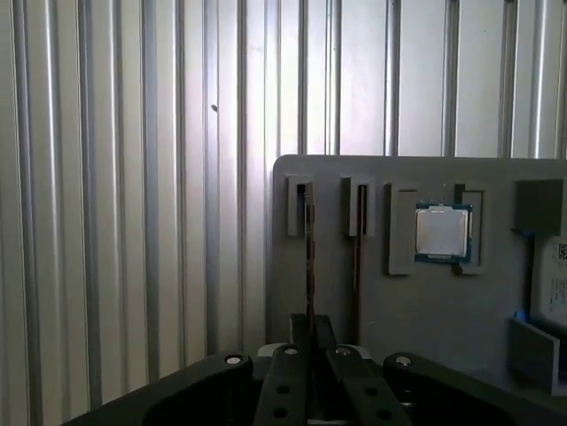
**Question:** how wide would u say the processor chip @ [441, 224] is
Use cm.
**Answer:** roughly 3.2 cm

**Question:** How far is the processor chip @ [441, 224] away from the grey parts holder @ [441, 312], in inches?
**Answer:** Estimated: 2.4 in.

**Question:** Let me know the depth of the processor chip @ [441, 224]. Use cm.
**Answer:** The depth is 21.9 cm.

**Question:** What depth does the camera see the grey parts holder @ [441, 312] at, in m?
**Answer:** It's 0.232 m away.

